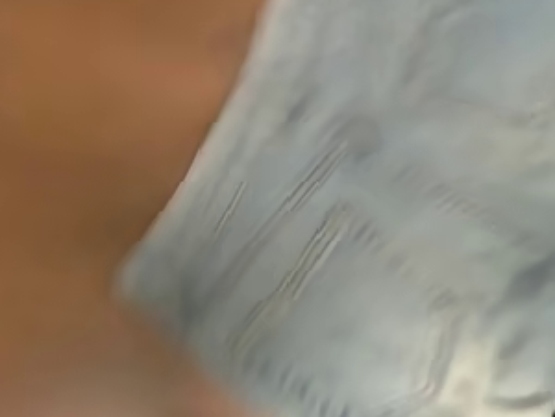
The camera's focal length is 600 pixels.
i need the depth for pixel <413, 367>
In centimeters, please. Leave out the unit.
42.3
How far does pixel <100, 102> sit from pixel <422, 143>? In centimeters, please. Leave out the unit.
22.6
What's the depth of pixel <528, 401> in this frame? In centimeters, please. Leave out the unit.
42.8
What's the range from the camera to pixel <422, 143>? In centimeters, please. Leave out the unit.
42.3
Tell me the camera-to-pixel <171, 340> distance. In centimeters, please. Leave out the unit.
41.9
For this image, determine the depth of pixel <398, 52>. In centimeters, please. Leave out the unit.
42.2
